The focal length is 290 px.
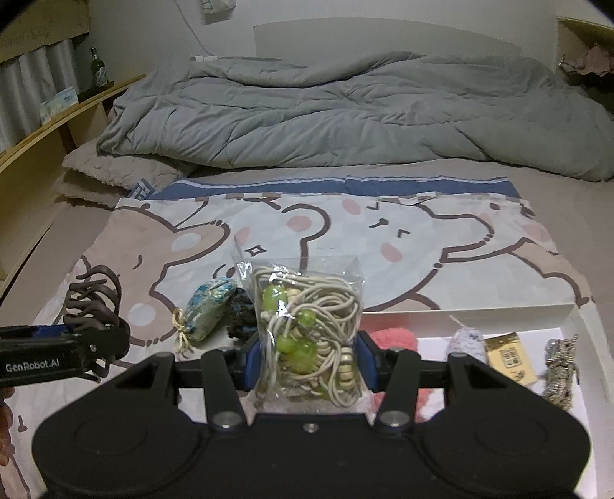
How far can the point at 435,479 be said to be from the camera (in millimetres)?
37

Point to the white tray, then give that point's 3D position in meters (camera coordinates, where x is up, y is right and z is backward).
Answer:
[481, 314], at (-0.057, 0.202, -0.297)

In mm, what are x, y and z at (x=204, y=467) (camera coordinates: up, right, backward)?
(-36, -20, -40)

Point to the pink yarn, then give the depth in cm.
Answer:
(395, 338), 28.7 cm

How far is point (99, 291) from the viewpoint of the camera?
17.1cm

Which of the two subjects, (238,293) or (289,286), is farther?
(238,293)

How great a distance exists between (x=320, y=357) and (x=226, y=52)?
4.291ft

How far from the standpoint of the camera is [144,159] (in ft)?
2.166

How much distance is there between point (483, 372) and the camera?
0.074 metres

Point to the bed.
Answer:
(557, 200)

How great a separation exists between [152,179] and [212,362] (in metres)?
0.754

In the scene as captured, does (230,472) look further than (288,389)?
No

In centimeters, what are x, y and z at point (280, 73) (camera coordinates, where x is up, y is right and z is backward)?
(68.4, -11.4, -84.0)

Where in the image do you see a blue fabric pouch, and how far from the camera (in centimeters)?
(211, 307), 32.1 centimeters

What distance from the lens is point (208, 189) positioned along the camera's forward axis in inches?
25.07

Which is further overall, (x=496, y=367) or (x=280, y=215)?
(x=280, y=215)

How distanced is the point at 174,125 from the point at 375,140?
0.537m

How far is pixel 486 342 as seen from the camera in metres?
0.285

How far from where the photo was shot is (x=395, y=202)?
532mm

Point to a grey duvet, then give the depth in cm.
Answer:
(345, 115), 68.9 cm

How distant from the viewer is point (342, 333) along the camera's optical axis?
131 mm

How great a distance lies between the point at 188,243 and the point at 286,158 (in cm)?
34.5
